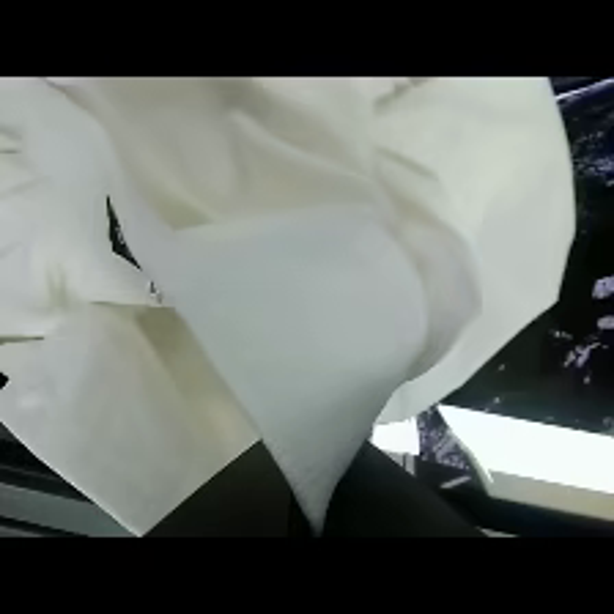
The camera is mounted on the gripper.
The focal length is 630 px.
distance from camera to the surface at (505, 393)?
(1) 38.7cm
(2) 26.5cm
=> (1) 38.7cm
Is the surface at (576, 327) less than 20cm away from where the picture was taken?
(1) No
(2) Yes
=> (1) No
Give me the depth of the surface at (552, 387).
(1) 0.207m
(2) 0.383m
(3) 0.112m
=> (2) 0.383m
